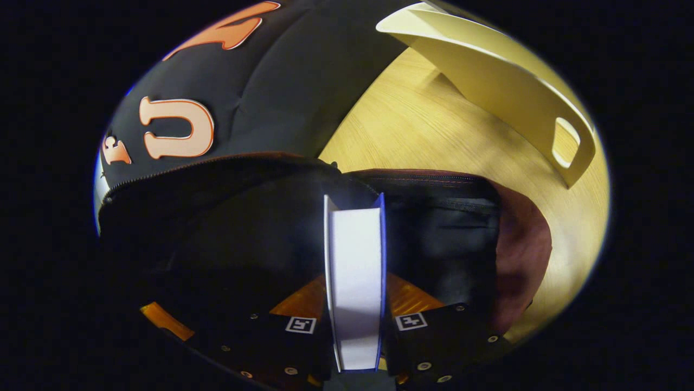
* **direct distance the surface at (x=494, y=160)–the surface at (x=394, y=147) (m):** 0.193
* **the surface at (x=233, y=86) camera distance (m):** 0.250
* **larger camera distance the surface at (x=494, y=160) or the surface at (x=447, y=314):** surface at (x=494, y=160)
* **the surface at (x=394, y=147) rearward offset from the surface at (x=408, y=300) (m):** 0.231
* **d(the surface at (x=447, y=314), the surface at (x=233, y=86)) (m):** 0.507
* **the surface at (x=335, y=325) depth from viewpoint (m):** 0.088
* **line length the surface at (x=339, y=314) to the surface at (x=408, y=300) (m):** 0.045
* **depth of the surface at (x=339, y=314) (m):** 0.090
